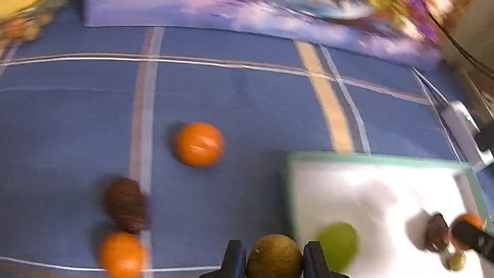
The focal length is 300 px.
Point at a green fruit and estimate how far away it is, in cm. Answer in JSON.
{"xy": [339, 243], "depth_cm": 22.6}
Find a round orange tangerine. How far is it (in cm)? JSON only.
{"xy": [200, 143], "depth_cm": 23.7}
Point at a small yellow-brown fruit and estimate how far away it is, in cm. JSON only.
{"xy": [275, 263], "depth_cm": 11.7}
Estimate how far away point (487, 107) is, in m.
0.53
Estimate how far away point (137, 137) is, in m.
0.25
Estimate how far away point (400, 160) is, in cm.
31.0
